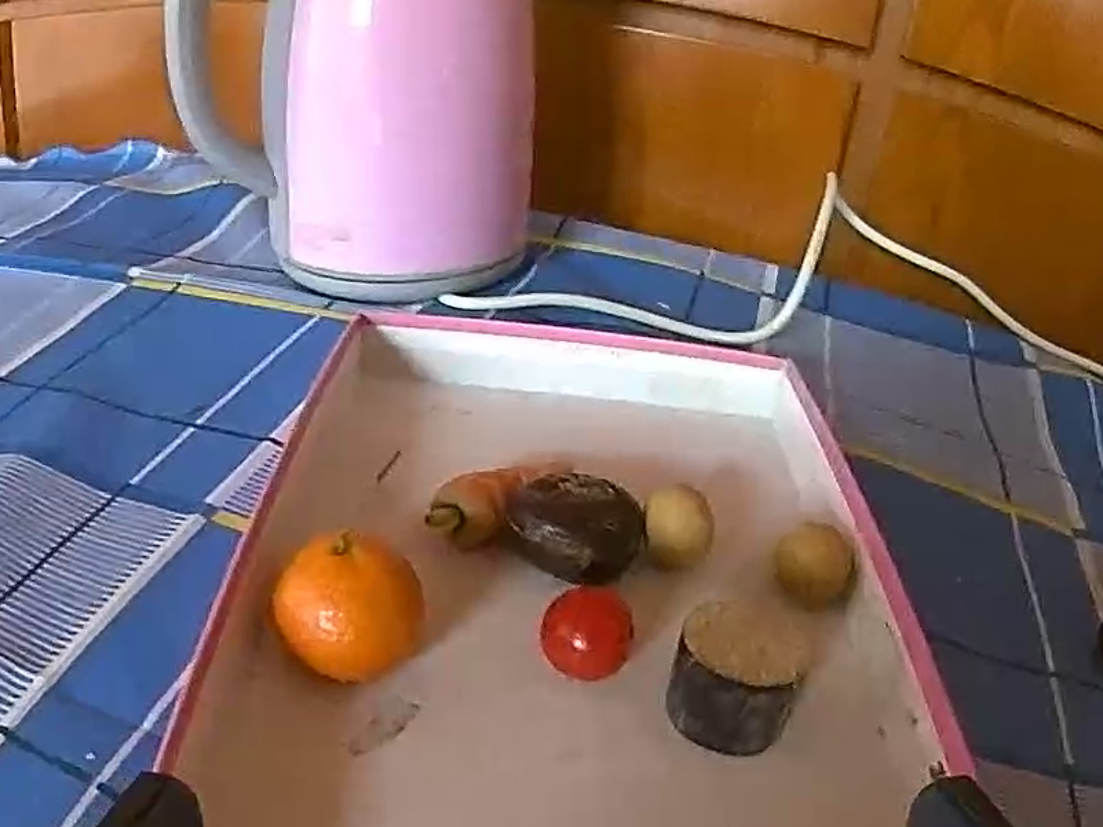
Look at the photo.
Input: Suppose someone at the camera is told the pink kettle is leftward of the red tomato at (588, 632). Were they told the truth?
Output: yes
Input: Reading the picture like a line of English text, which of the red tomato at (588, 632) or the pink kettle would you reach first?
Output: the pink kettle
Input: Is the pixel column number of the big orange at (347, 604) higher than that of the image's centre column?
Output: no
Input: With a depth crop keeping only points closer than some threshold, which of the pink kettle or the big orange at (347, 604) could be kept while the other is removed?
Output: the big orange
